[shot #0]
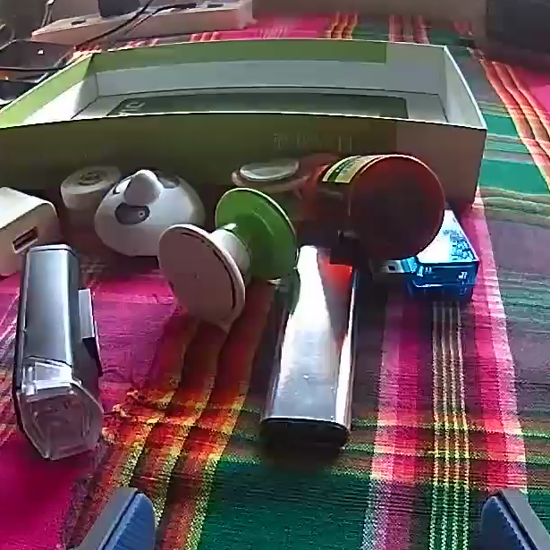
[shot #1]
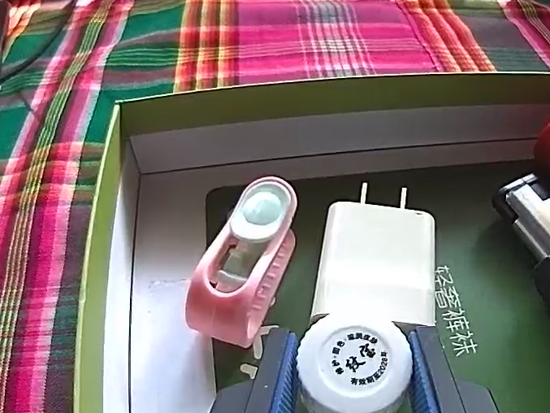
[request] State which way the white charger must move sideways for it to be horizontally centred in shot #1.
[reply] Left
